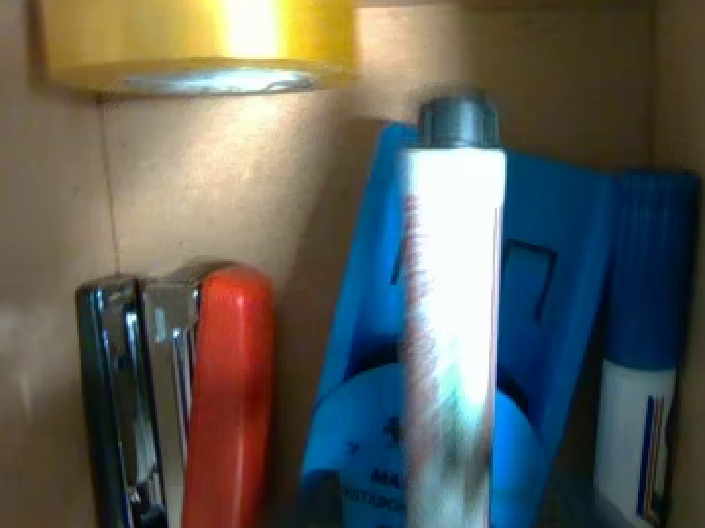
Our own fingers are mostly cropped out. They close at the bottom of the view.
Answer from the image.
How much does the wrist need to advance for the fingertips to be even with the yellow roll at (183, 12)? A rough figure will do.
4 cm
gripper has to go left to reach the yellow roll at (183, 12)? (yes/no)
yes
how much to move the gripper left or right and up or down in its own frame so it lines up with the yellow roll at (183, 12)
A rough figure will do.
left 4 cm, up 7 cm
